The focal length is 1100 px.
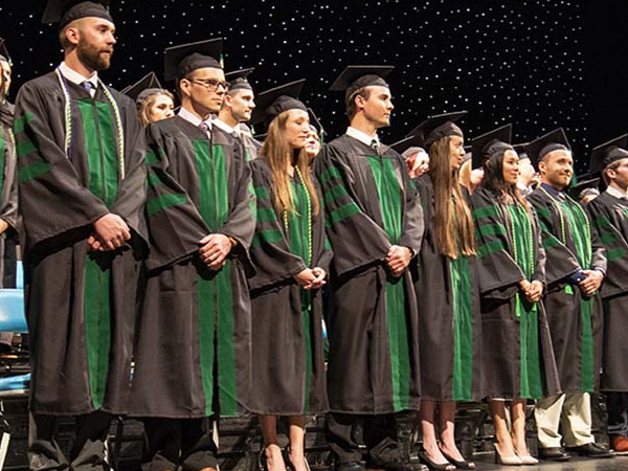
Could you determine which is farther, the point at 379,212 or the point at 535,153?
the point at 535,153

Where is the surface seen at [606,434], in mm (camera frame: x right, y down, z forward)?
(1812, 1235, 6802)

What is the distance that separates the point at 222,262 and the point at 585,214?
2.92 m

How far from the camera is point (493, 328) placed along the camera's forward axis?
599 centimetres

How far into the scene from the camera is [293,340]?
5067 mm

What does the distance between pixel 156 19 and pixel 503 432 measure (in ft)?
15.5

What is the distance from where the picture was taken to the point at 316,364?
523 cm

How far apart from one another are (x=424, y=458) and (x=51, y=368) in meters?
2.21

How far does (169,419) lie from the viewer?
4.50m

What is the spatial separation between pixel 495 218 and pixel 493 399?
0.98m

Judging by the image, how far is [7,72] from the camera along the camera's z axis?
586cm

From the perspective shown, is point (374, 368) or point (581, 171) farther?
point (581, 171)

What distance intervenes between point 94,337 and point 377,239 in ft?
5.35

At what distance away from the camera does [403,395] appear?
5344 mm

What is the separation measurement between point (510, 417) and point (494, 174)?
1372 mm

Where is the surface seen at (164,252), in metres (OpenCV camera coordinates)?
(-0.61, 0.07, 4.56)

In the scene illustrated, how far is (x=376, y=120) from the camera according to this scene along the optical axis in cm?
575

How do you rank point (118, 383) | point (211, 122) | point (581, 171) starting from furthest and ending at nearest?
point (581, 171), point (211, 122), point (118, 383)

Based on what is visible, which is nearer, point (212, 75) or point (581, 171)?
point (212, 75)

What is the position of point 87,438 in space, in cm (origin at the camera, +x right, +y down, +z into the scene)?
(-88, 79, 430)

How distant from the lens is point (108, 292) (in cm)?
430

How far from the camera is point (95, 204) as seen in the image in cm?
417

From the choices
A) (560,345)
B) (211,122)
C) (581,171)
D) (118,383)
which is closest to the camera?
(118,383)
